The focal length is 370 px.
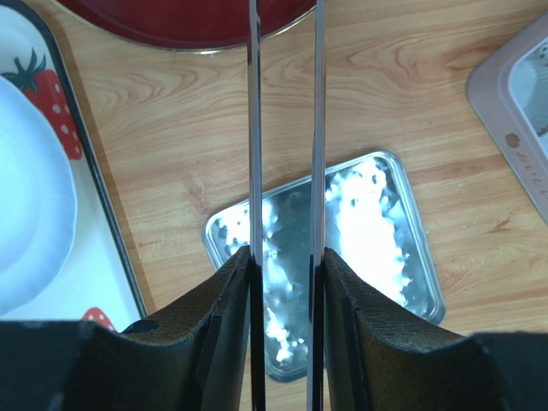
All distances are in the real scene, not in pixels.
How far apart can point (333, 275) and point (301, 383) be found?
31.4 cm

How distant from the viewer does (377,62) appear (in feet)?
1.000

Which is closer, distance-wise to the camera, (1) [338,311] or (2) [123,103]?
(1) [338,311]

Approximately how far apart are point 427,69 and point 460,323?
0.249 metres

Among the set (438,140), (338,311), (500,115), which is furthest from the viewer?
(438,140)

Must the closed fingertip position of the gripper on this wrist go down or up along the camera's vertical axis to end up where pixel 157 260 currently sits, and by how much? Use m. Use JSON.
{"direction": "down", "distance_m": 0.030}

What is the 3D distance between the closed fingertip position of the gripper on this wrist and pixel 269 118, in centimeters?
19.0

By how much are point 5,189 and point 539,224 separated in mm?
476

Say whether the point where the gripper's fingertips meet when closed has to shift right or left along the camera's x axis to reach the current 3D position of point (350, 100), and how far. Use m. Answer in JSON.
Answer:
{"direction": "right", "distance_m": 0.060}

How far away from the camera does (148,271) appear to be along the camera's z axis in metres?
0.343

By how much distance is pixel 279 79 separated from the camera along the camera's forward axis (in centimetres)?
30.6

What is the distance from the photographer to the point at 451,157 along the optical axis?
32.5cm

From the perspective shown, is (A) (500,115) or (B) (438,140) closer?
(A) (500,115)

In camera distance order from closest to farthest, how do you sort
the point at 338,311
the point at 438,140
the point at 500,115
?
the point at 338,311 < the point at 500,115 < the point at 438,140

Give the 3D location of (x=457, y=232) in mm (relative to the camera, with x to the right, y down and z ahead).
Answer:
(173, 26, 342)

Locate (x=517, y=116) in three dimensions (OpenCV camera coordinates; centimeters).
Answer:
(18.1, -6.6, 26.6)

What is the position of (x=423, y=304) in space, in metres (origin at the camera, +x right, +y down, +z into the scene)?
(0.147, 0.097, 0.356)

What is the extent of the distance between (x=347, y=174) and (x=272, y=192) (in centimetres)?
6.8

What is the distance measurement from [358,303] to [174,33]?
276mm

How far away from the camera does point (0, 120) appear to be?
10.72 inches

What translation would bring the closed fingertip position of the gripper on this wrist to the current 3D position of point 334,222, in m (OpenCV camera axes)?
(0.050, -0.005, 0.186)

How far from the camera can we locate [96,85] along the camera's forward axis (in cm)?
30.4

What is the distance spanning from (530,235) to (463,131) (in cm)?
12.6

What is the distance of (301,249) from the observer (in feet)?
1.116

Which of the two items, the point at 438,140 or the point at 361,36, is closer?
the point at 361,36

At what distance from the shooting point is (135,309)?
1.138 ft

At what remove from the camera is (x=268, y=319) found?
0.356 meters
